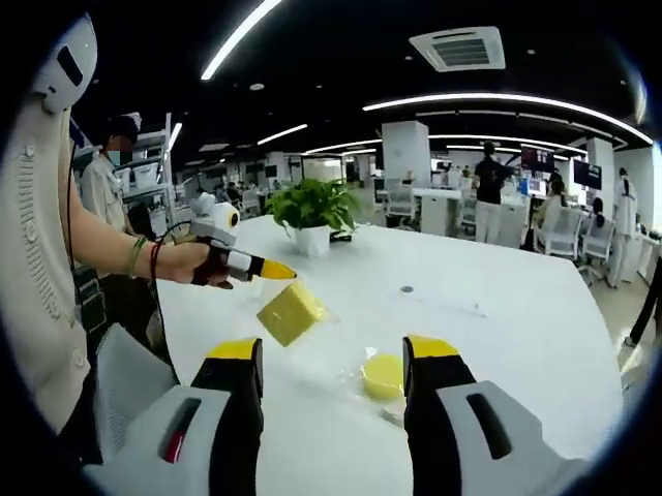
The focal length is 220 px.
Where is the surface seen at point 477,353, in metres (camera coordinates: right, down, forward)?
(0.286, 0.217, 0.322)

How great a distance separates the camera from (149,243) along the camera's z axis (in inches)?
9.95

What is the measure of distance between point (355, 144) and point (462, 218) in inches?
152.60

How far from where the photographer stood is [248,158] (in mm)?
5694

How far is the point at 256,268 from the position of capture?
0.296m

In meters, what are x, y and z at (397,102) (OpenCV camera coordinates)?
(1.303, -2.832, 3.564)

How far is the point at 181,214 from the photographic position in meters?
2.500

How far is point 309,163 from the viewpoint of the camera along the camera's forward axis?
5.823 metres

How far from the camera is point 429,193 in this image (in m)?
2.951

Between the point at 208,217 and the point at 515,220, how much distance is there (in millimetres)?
3231

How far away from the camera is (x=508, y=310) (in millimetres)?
413

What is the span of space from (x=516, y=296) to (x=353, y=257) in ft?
2.050

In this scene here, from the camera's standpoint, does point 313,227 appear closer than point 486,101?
Yes

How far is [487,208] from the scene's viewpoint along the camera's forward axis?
7.175 ft

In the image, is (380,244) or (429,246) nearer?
(429,246)

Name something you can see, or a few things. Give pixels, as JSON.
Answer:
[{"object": "worktop", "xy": [517, 331]}]

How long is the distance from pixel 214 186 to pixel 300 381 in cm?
648.3

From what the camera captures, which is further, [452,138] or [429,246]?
[452,138]
